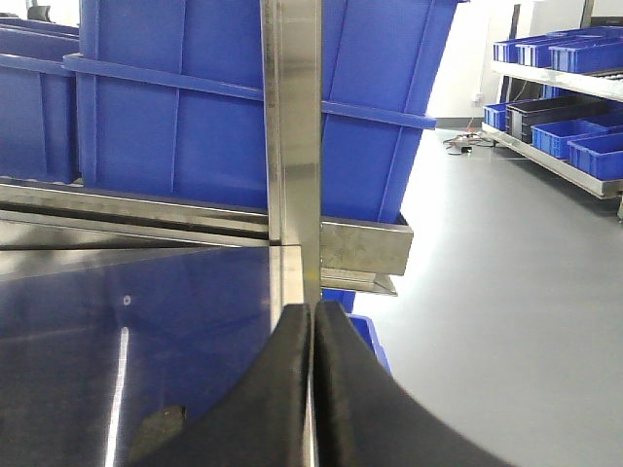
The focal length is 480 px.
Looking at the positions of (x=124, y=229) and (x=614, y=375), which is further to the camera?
(x=614, y=375)

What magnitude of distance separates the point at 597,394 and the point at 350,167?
1468 millimetres

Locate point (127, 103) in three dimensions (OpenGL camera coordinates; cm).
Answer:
(-23.5, 14.6, -61.5)

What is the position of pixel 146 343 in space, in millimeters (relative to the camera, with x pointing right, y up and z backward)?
(-140, -107, -411)

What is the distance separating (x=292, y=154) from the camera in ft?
1.832

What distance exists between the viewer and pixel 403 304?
2.134 meters

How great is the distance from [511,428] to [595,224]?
6.411ft

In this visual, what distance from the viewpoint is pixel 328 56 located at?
61.0 cm

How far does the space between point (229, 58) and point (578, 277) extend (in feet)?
7.578

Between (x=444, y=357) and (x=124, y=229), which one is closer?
(x=124, y=229)

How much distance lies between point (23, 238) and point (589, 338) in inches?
79.22

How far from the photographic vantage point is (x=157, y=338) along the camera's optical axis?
418 millimetres

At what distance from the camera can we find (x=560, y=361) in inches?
70.15

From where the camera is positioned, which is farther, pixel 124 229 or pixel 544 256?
pixel 544 256

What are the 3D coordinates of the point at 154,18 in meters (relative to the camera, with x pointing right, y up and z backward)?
(-0.190, 0.240, -0.583)

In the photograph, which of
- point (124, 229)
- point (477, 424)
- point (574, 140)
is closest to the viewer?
point (124, 229)

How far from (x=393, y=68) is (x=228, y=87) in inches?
8.41

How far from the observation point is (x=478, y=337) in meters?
1.919

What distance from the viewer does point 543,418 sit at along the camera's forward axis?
1.529 m

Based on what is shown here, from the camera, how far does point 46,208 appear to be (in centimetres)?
61.5

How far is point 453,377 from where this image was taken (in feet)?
5.566

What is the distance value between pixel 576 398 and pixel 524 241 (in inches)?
50.17

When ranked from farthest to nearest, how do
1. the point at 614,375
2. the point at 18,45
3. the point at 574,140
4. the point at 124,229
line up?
the point at 574,140
the point at 614,375
the point at 18,45
the point at 124,229
